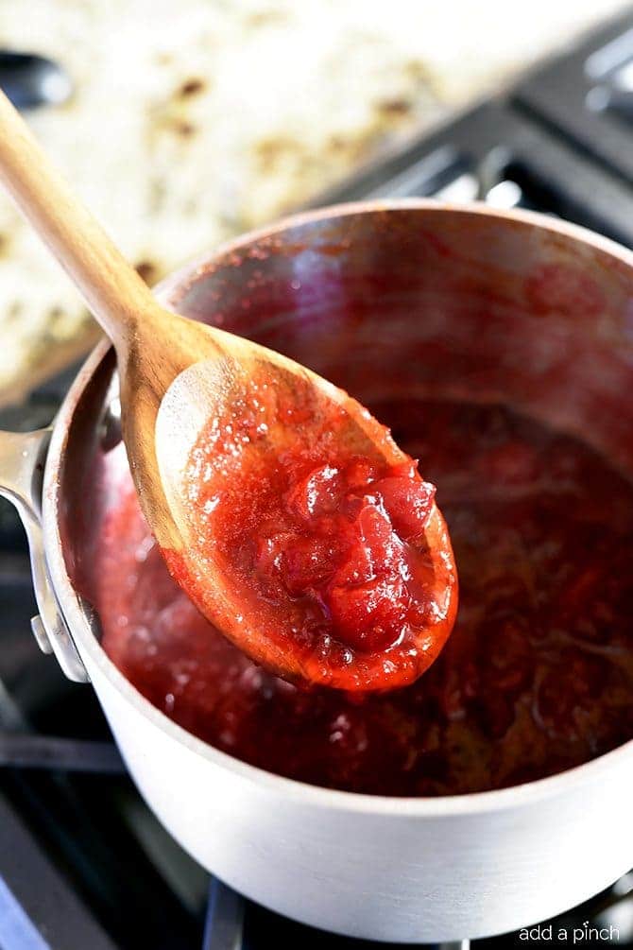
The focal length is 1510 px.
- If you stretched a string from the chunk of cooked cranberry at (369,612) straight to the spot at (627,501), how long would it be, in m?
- Roughly 0.130 m in a straight line.
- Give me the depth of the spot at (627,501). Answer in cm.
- The depth is 43.7 cm.
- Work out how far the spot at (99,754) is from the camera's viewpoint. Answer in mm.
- About 381 mm from the camera.
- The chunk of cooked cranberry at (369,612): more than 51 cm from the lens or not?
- Nope.
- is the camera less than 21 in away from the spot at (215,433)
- Yep.
